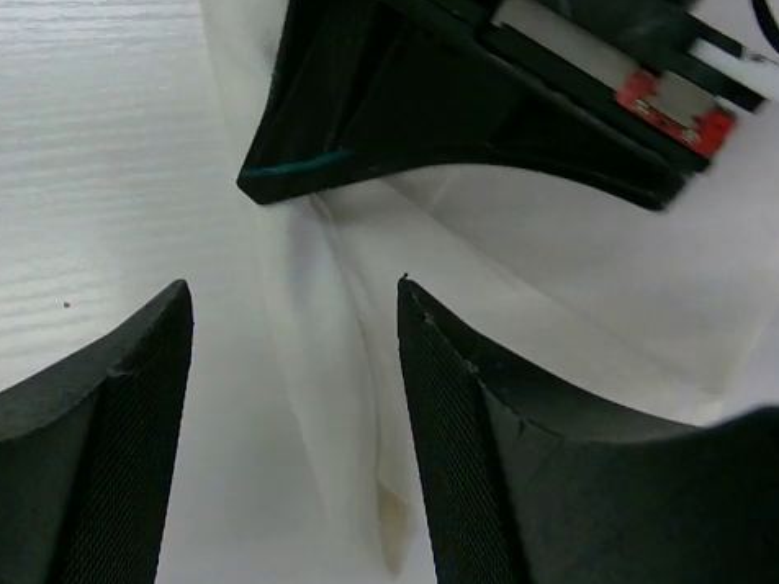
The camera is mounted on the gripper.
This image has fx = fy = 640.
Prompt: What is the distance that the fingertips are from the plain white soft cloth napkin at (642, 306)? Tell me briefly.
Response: I estimate 6.8 inches.

